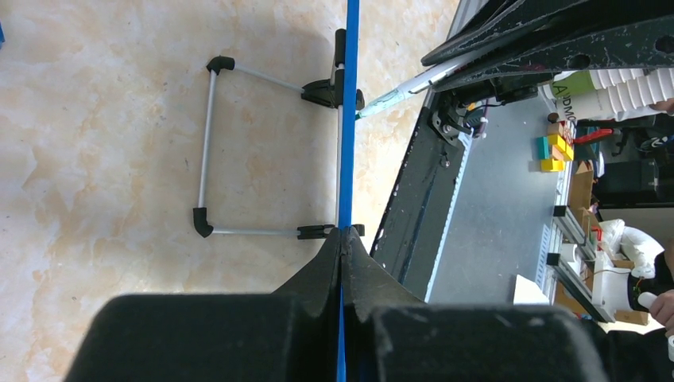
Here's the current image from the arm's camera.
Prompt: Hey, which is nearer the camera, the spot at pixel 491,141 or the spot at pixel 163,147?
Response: spot at pixel 163,147

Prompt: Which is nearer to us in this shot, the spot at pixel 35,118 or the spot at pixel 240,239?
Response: spot at pixel 35,118

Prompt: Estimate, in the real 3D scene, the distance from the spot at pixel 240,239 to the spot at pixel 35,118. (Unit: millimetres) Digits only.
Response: 167

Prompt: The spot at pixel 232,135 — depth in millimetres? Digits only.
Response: 311

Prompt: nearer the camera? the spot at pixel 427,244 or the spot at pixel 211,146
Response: spot at pixel 211,146

